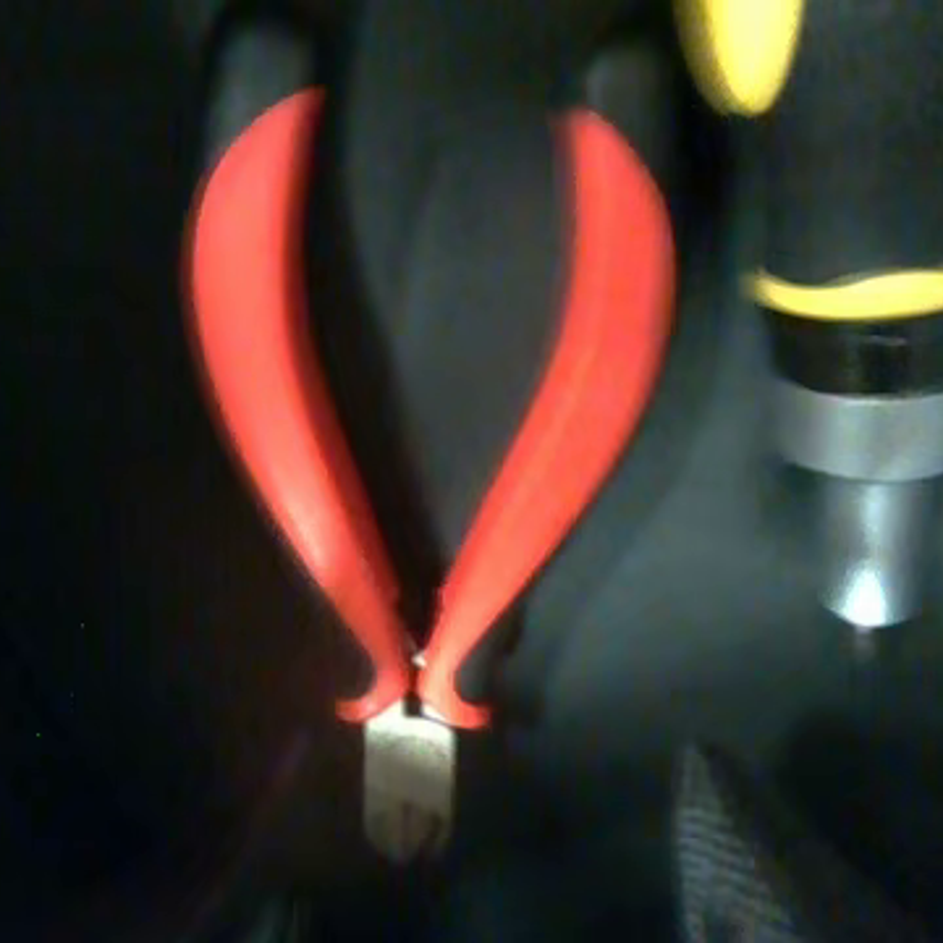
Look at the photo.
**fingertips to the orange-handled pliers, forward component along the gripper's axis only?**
About 1.1 centimetres

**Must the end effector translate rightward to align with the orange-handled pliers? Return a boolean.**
False

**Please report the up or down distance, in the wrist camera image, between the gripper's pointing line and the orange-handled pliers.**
4.6 centimetres up

